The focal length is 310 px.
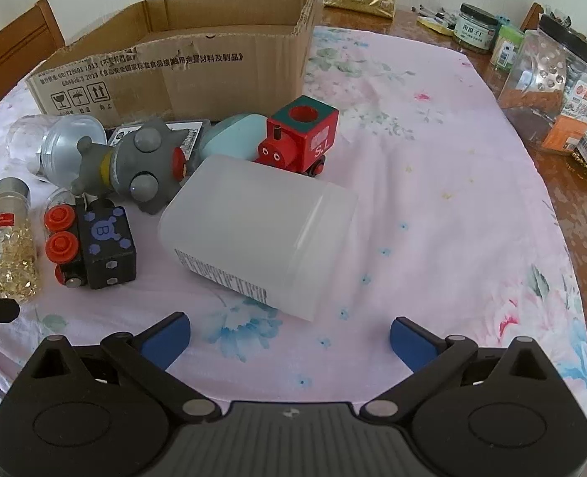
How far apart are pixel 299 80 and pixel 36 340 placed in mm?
249

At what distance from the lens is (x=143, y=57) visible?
17.5cm

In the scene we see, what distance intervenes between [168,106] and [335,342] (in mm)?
207

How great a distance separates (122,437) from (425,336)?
3.90 inches

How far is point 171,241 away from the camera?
5.40 inches

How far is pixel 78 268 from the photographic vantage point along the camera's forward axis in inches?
5.24

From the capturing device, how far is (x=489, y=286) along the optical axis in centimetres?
16.2

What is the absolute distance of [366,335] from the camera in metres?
0.15

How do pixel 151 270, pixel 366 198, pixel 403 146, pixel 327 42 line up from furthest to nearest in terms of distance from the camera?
pixel 327 42
pixel 403 146
pixel 366 198
pixel 151 270

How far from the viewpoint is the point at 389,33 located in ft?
1.28

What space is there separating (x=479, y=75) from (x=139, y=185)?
0.44 meters

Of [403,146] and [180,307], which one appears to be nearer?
[180,307]

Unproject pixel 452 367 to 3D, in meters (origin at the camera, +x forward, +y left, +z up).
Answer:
(0.068, -0.042, -0.034)

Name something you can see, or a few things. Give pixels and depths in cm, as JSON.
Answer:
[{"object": "frosted white plastic jar", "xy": [256, 236], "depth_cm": 13.4}]

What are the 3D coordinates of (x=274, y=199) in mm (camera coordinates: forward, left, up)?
(143, 9, 18)

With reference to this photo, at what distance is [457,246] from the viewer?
6.97 inches

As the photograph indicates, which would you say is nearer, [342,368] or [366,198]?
[342,368]

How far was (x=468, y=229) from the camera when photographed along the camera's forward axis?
0.606 ft
